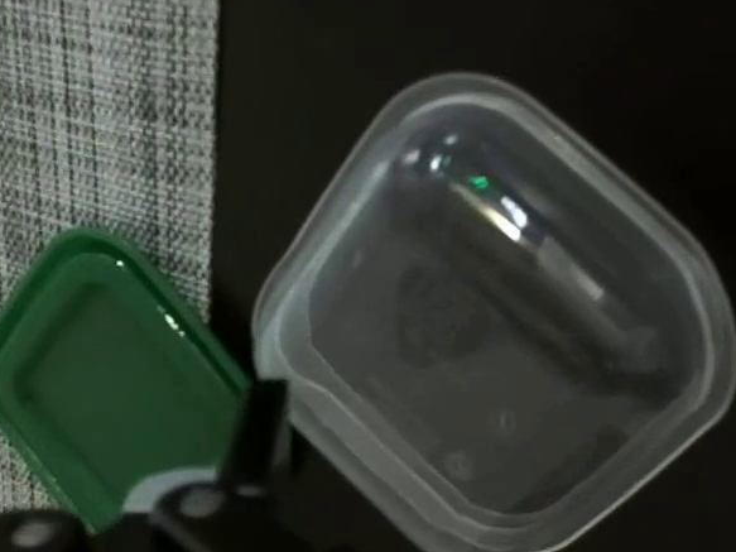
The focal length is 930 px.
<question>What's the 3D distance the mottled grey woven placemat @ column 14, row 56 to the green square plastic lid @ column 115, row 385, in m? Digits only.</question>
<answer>0.092</answer>
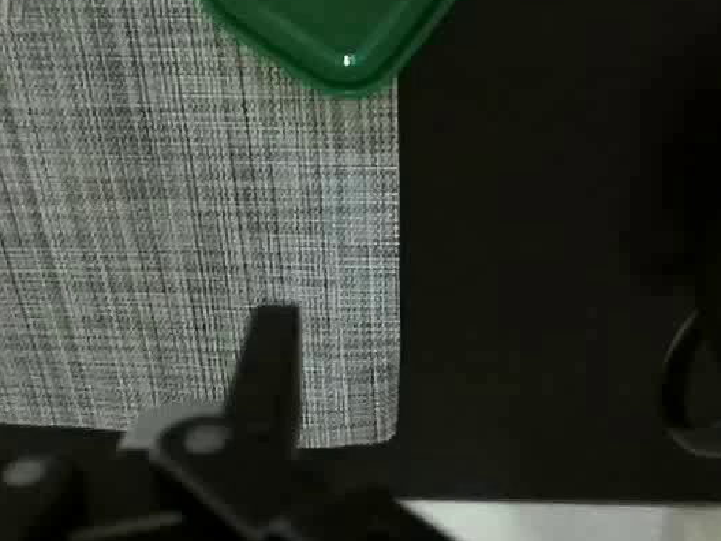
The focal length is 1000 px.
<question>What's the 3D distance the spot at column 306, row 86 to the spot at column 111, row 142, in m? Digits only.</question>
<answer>0.097</answer>
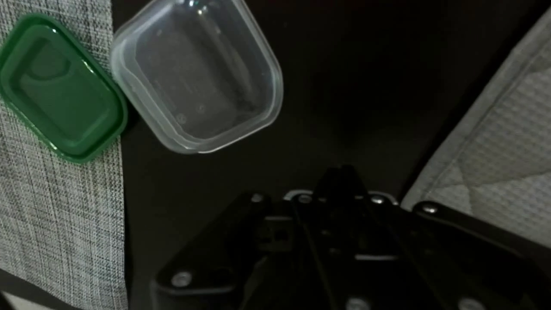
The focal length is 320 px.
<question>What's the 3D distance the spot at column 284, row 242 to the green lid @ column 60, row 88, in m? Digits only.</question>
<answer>0.203</answer>
